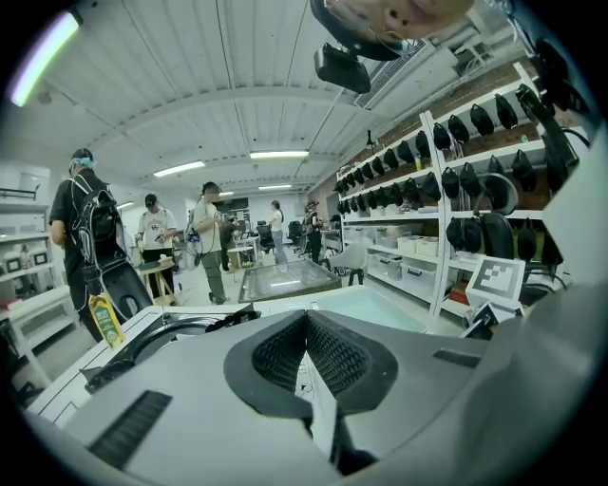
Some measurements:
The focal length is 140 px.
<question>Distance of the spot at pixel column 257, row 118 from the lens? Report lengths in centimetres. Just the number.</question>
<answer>206.0</answer>
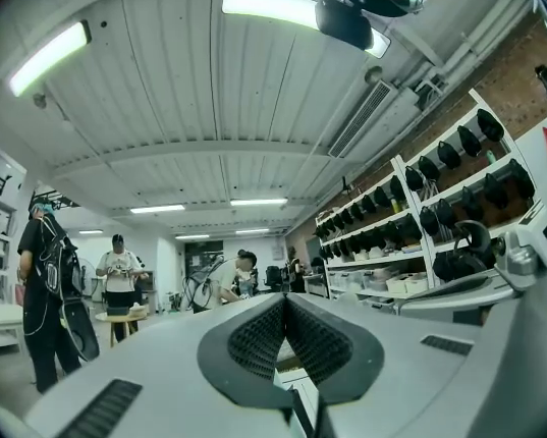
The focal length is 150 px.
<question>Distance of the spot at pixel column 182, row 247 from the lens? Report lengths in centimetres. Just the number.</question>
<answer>504.4</answer>
